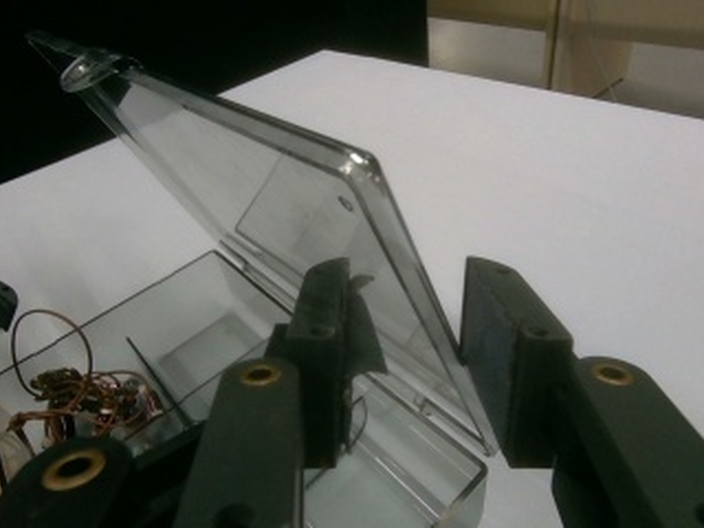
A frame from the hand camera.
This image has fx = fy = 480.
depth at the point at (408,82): 21.0 in
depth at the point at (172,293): 10.0 in
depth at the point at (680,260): 10.5 in
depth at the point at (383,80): 21.5 in
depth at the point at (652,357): 8.8 in
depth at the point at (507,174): 14.2 in
